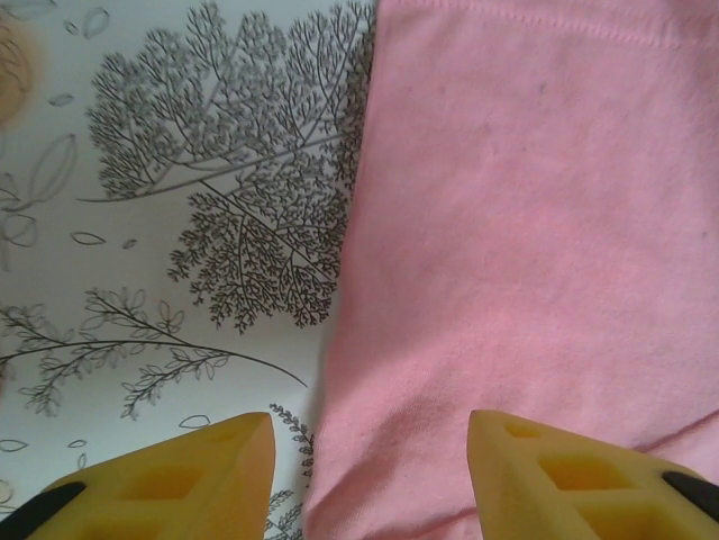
What is the depth value of point x=21, y=370?

122 millimetres

In this picture, how far from the camera is point x=216, y=411?

126 millimetres

How far is point x=452, y=393 from me, looking through this camera?

129 millimetres

what is distance of point x=579, y=35 to the camera

123 millimetres

